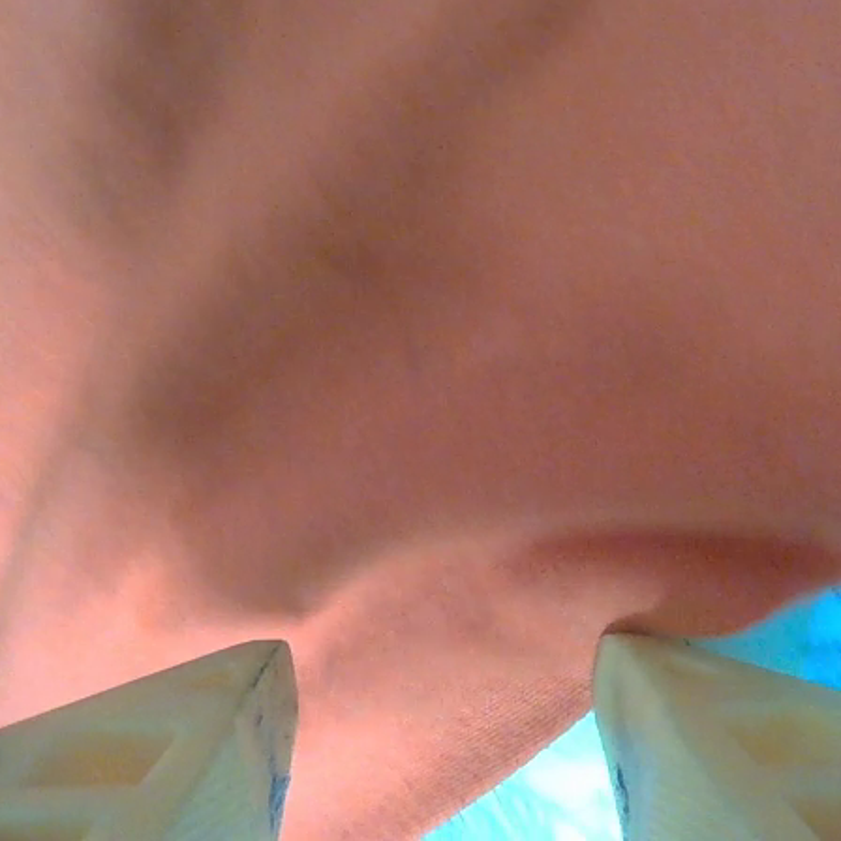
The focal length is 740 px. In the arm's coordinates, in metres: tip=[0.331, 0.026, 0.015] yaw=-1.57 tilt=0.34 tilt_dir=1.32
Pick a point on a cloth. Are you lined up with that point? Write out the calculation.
Cloth: at (398, 222)
Spot straight below the gripper: (463, 639)
Error right in the picture ≈ -0.009 m
Error up in the picture ≈ 0.054 m
Picture right, in the arm's axes = (cos(yaw), sin(yaw)) = (cos(-1.57), sin(-1.57)) = (0.001, -1.000)
Picture up, in the arm's axes = (-sin(yaw), cos(yaw)) = (1.000, 0.001)
Move = error right · picture right + error up · picture up = -0.009 · (0.001, -1.000) + 0.054 · (1.000, 0.001) = (0.054, 0.009) m
Goal = tip + move = (0.331, 0.026) + (0.054, 0.009) = (0.385, 0.035) m
Length of the move = √(0.054² + 0.009²) = 0.055 m
Lined up (within 0.02 m)? 0.055 ≥ 0.02, so no
